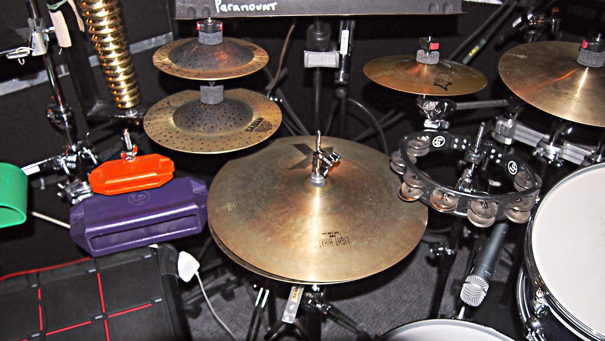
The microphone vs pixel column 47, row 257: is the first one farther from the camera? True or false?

False

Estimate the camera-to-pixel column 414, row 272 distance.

Approximately 136.9 centimetres.

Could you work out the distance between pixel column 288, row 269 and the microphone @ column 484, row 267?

Straight line: 31.2 centimetres.

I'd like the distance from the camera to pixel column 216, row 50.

86.5 centimetres, roughly.

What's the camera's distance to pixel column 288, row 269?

That's 86.0 centimetres.

